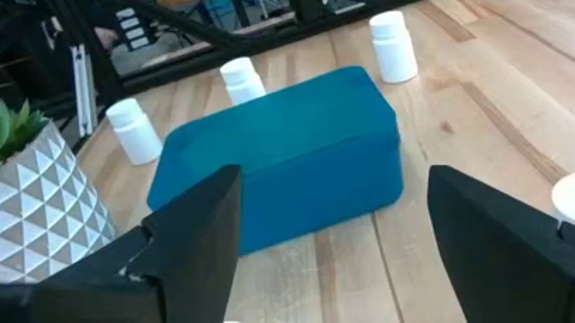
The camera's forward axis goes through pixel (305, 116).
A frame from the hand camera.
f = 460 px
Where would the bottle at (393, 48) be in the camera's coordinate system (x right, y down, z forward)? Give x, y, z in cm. (9.7, -6.6, 48.6)
